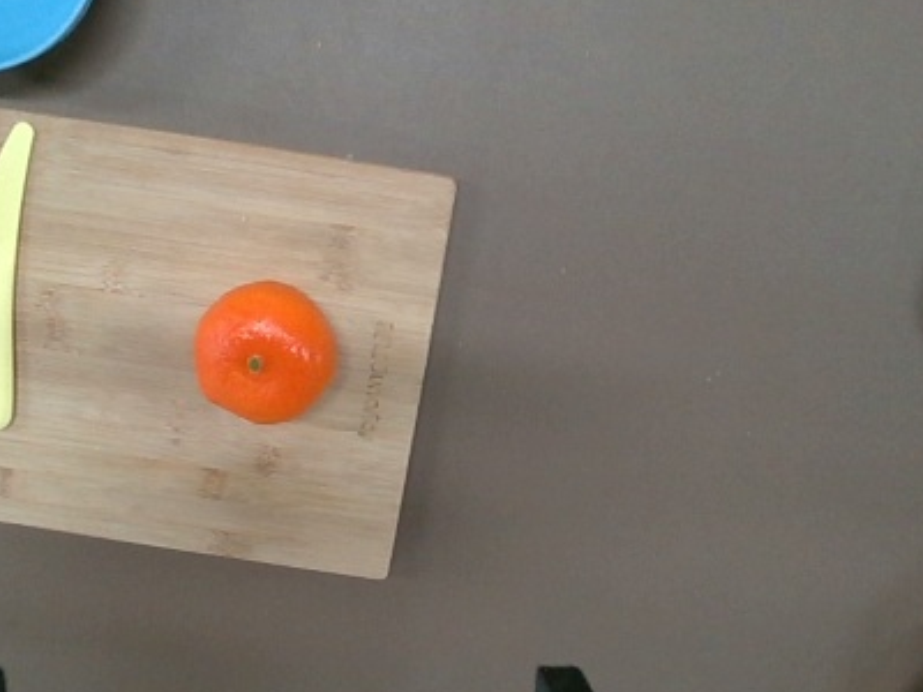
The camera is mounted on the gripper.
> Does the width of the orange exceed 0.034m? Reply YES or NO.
YES
